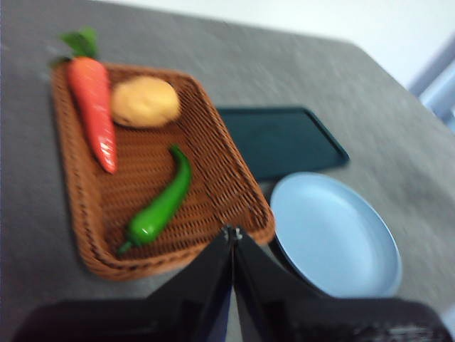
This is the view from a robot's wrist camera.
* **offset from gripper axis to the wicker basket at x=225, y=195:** Left 10 millimetres and down 94 millimetres
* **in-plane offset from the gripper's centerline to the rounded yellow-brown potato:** Left 108 millimetres and up 13 millimetres
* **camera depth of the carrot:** 369 millimetres
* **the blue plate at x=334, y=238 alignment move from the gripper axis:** Right 143 millimetres and down 176 millimetres
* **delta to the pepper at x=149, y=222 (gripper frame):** Left 81 millimetres, down 85 millimetres and forward 162 millimetres
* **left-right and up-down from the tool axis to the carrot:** Left 165 millimetres and up 45 millimetres
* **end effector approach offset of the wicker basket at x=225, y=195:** 244 millimetres
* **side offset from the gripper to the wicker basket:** Left 10 millimetres
